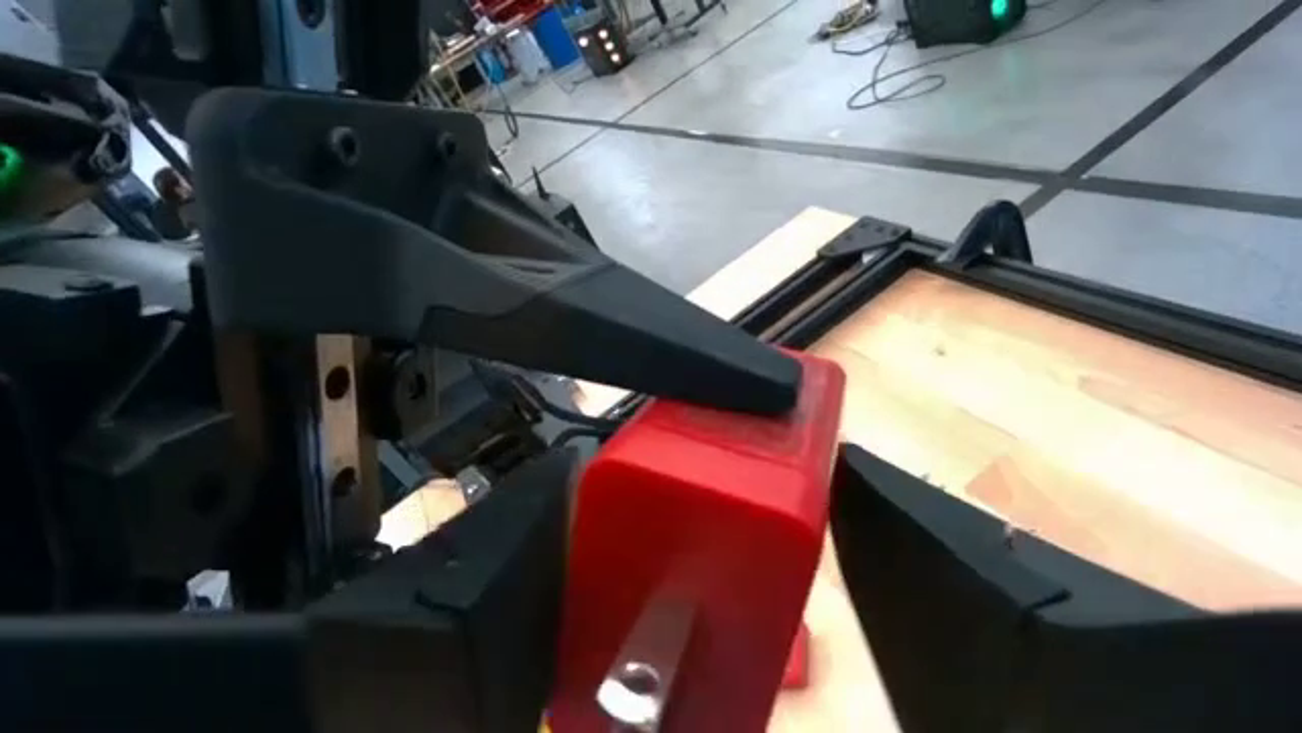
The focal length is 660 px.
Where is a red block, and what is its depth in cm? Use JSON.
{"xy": [702, 489], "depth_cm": 7.2}
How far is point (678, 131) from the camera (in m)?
4.052
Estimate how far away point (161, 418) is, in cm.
10.0
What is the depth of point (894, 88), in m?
3.005
